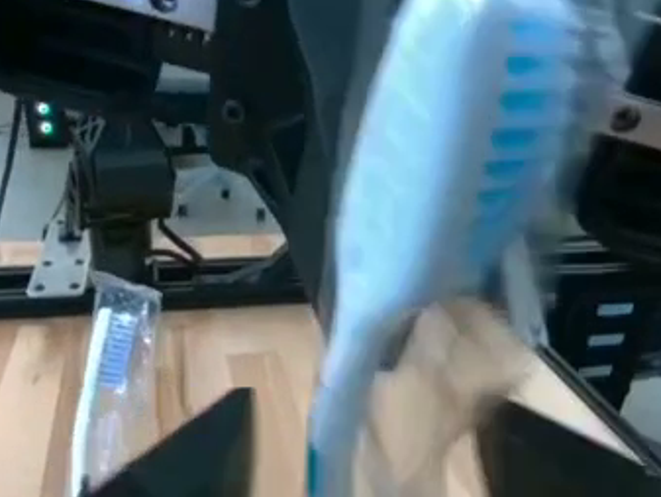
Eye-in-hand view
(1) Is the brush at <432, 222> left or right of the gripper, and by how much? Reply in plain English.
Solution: Looks like 0.5 cm right.
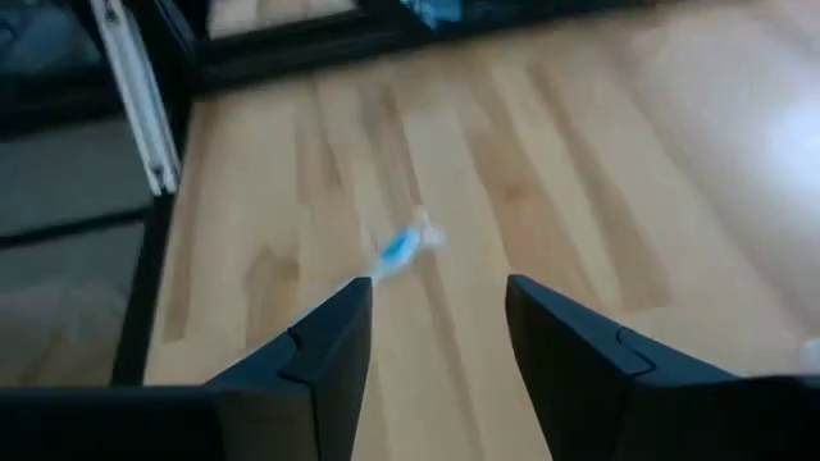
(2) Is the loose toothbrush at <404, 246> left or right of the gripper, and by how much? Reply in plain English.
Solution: Looks like 1.3 cm left.
